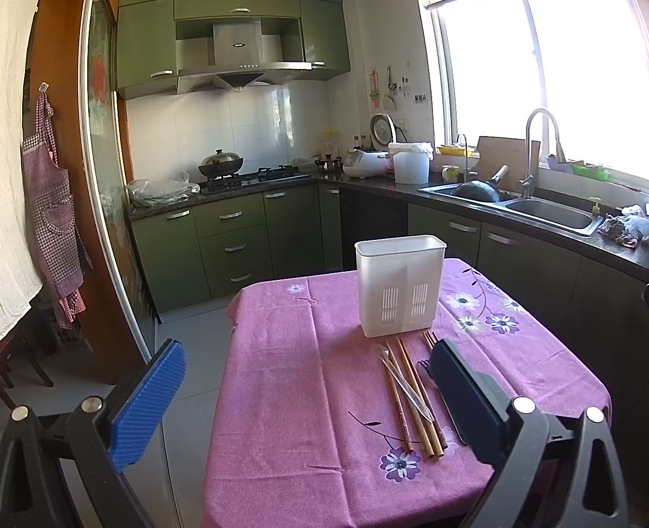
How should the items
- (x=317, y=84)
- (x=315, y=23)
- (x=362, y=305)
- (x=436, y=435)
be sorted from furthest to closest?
(x=317, y=84) → (x=315, y=23) → (x=362, y=305) → (x=436, y=435)

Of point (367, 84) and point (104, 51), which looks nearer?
point (104, 51)

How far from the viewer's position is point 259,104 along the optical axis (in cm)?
217.4

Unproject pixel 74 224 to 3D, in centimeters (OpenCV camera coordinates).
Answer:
(-106.3, -16.8, 92.2)

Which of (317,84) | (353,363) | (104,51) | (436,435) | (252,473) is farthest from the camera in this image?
(317,84)

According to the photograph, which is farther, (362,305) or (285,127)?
(285,127)

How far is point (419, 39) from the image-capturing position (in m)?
1.46

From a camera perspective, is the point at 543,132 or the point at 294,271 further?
the point at 294,271

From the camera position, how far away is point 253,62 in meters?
1.75

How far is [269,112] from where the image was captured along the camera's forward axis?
7.338ft

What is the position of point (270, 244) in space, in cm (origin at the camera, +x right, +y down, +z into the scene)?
(-37.5, -13.2, 203.3)

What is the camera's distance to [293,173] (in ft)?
7.13

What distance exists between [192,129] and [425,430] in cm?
238.4

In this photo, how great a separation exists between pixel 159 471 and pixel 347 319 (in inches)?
40.65

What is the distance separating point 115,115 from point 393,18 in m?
2.03

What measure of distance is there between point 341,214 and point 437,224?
80.0cm

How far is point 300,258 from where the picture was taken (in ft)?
7.18

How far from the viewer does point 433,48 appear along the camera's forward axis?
1459mm

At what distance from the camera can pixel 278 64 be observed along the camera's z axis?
1.69m

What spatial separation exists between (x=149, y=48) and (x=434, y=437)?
7.514 feet

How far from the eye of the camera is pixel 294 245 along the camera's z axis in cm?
212.6

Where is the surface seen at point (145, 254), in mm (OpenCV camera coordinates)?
(-1125, -57, 1633)

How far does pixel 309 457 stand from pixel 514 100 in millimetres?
1821
